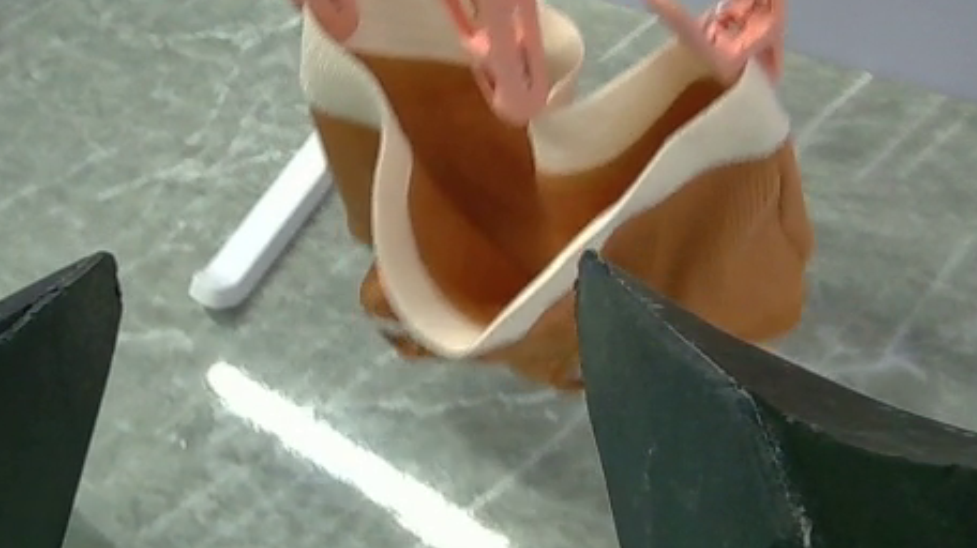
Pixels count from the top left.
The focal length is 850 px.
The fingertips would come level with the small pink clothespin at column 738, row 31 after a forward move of 3 in.
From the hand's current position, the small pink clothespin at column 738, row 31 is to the right.
